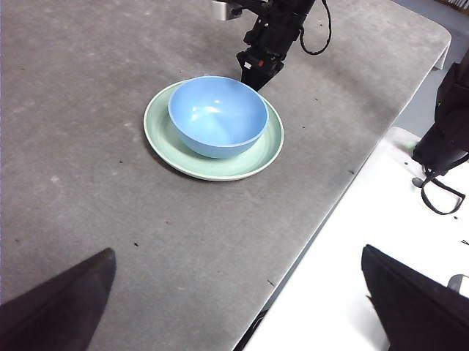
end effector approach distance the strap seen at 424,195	13.3in
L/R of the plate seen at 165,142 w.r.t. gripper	left
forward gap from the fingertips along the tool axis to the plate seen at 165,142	13.6in
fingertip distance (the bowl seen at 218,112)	15.9in
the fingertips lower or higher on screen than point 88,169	lower
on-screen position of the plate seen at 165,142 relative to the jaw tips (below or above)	above
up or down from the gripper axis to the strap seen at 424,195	down
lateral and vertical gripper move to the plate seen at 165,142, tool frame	4.1in to the left, then 1.9in down
